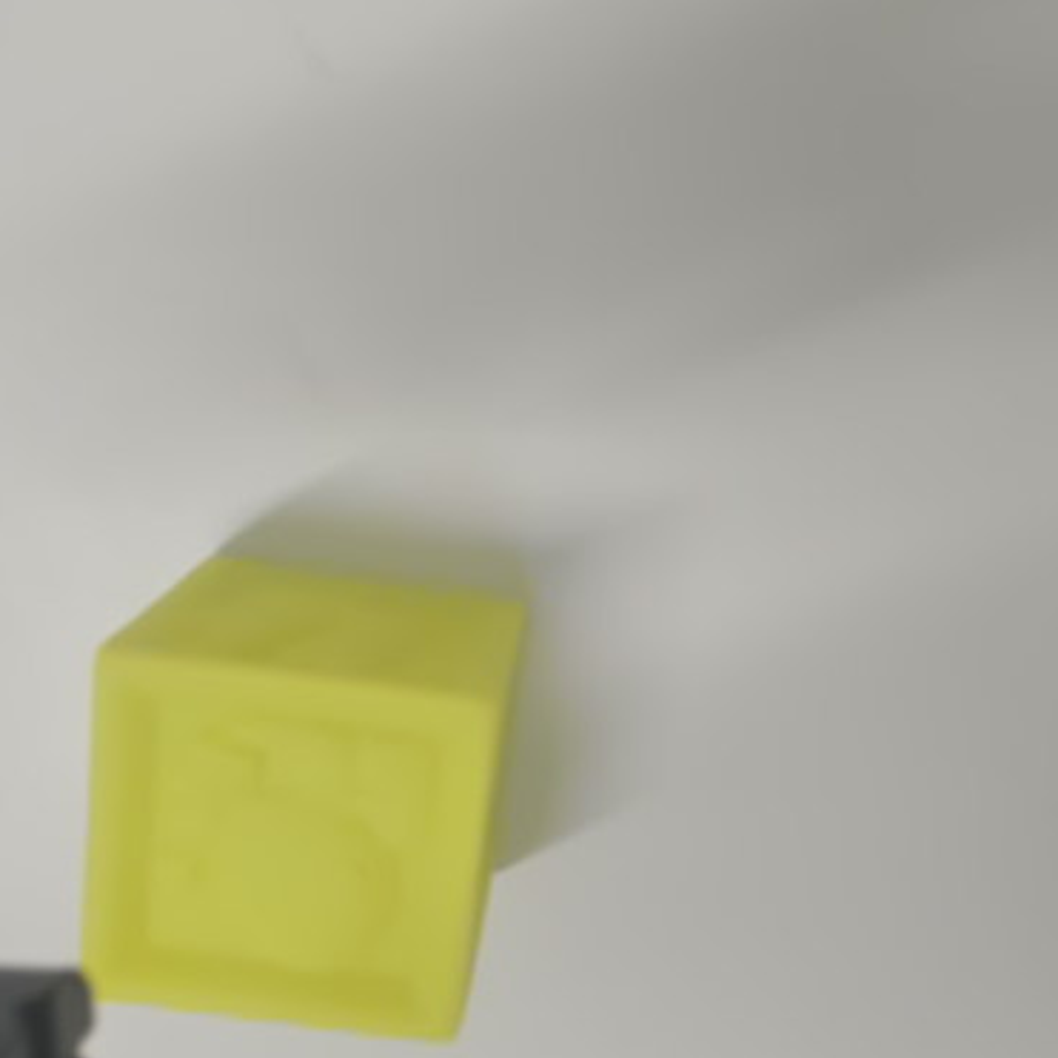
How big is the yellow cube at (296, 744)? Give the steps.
Real size ≈ 7.2 cm
Opposite edges: (258, 1017), (321, 573)
Apparent size = √((321 - 258)² + (1017 - 573)²) = 448 px
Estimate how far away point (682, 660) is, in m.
0.252
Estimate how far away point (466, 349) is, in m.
0.236
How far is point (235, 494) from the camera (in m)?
0.243
